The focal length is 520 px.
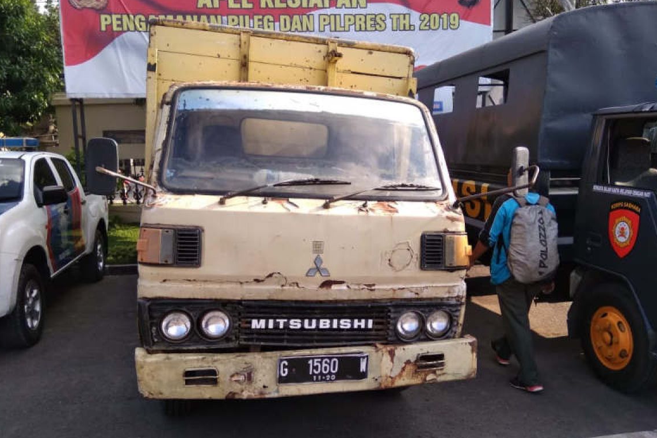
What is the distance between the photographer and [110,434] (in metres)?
3.17

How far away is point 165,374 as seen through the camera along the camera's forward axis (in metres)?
2.60

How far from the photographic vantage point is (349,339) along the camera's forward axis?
2.90 meters

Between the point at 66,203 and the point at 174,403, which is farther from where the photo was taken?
the point at 66,203

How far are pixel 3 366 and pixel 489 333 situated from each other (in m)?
4.37

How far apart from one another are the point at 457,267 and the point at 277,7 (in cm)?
769

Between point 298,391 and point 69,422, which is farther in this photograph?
point 69,422

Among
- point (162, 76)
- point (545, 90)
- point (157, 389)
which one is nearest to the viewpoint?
point (157, 389)

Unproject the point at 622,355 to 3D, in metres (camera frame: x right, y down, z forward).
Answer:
(2.14, 0.99, 3.80)

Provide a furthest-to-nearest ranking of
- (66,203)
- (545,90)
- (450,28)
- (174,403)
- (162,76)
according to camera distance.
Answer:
(450,28) > (66,203) > (545,90) > (162,76) > (174,403)

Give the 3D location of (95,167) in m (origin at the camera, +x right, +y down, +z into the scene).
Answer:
(-1.43, -0.32, 3.17)

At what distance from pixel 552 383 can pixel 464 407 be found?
896 millimetres

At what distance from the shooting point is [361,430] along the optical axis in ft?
10.7

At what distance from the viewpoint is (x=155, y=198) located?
110 inches

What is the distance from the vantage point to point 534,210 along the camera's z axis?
369 cm

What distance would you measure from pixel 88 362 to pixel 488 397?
3194 mm

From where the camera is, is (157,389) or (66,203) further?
(66,203)

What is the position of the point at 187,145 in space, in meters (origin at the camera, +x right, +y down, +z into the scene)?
(-0.83, -0.43, 3.05)

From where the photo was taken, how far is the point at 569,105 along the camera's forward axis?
4571 millimetres

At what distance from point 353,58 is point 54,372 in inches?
134

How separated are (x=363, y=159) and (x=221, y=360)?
1.44 meters

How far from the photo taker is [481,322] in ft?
18.3

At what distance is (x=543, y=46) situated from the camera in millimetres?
4599
